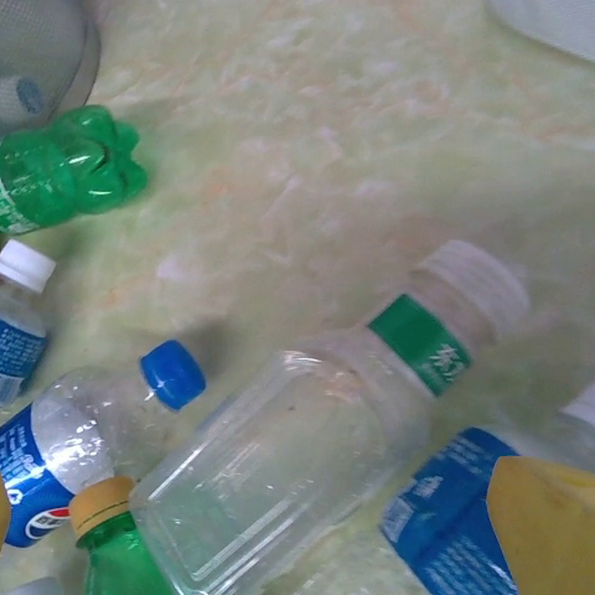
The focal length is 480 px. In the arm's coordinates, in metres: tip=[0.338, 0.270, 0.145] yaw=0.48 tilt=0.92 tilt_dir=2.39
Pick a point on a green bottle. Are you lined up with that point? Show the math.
Green bottle: at (29, 180)
Going straight down, the gripper lands at: (343, 495)
Gap right in the image ≈ -0.160 m
Gap up in the image ≈ 0.171 m
Image right, in the arm's axes = (cos(yaw), sin(yaw)) = (cos(0.48), sin(0.48)) = (0.887, 0.462)
Image up, in the arm's axes = (-sin(yaw), cos(yaw)) = (-0.462, 0.887)
Move = gap right × image right + gap up × image up = -0.160 × (0.887, 0.462) + 0.171 × (-0.462, 0.887) = (-0.221, 0.078) m
New position = tip + move = (0.338, 0.270) + (-0.221, 0.078) = (0.117, 0.348) m
Length of the move = √((-0.221)² + 0.078²) = 0.234 m
Lined up (within 0.02 m)? 0.234 ≥ 0.02, so no
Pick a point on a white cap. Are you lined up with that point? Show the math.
White cap: at (17, 263)
Going straight down, the gripper lands at: (343, 495)
Gap right in the image ≈ -0.170 m
Gap up in the image ≈ 0.126 m
Image right, in the arm's axes = (cos(yaw), sin(yaw)) = (cos(0.48), sin(0.48)) = (0.887, 0.462)
Image up, in the arm's axes = (-sin(yaw), cos(yaw)) = (-0.462, 0.887)
Move = gap right × image right + gap up × image up = -0.170 × (0.887, 0.462) + 0.126 × (-0.462, 0.887) = (-0.209, 0.033) m
New position = tip + move = (0.338, 0.270) + (-0.209, 0.033) = (0.129, 0.303) m
Length of the move = √((-0.209)² + 0.033²) = 0.212 m
Lined up (within 0.02 m)? 0.212 ≥ 0.02, so no
